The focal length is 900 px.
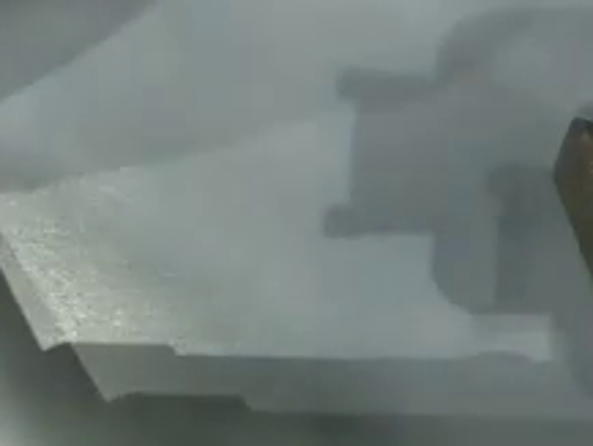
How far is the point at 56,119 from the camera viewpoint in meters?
0.136

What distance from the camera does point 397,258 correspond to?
139 mm

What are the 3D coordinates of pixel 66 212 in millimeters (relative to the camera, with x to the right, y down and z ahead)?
(-35, -2, 134)

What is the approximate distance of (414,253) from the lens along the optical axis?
0.139 metres

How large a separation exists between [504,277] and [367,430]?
0.099 ft

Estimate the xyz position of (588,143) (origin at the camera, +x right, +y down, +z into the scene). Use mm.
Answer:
(39, -11, 131)

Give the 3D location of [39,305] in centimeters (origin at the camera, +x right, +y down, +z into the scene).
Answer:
(-3.8, 1.2, 13.1)

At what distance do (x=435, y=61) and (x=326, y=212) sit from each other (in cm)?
2.9

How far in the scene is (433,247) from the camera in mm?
139

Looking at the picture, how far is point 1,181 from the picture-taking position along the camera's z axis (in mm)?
133

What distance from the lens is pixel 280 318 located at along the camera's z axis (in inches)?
5.31

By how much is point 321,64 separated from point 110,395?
0.196ft

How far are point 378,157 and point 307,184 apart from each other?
1.2cm

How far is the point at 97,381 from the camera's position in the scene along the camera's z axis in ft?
0.428

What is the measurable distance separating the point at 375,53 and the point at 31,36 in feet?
0.178

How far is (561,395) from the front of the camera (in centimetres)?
13.8

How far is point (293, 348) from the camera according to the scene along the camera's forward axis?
0.135 meters
